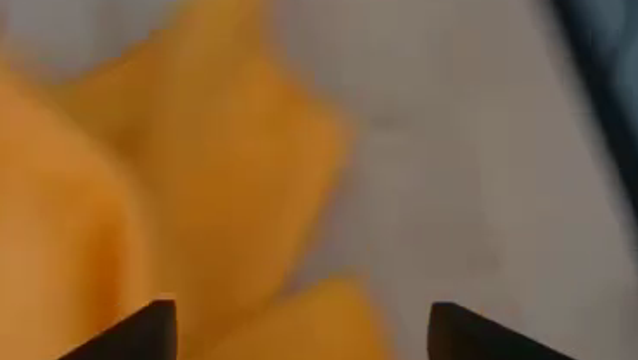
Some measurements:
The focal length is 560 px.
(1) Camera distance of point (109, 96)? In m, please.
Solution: 0.222
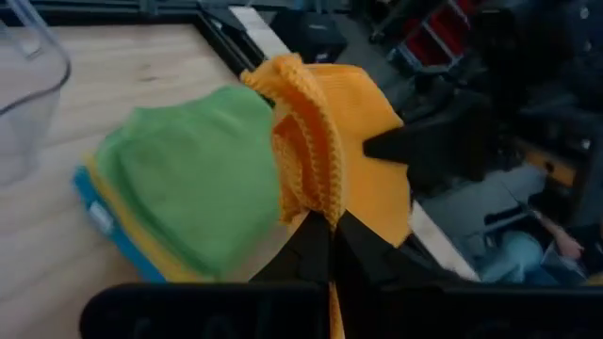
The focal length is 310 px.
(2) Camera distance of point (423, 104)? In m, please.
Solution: 0.204
